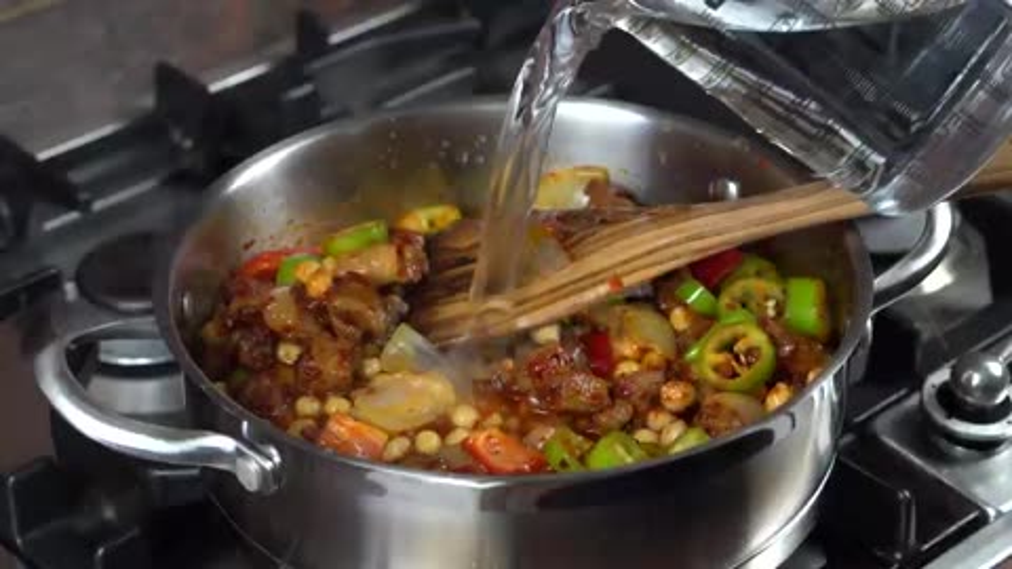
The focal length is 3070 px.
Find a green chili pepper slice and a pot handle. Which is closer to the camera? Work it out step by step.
Green chili pepper slice: pixel (736, 359), depth ≈ 114.7 cm
Pot handle: pixel (133, 430), depth ≈ 103.5 cm
Comparison: 103.5 < 114.7
Answer: pot handle
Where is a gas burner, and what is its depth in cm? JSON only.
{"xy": [121, 272], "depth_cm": 117.8}
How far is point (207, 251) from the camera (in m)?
1.167
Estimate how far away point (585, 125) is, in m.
1.222
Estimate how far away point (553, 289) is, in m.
1.168
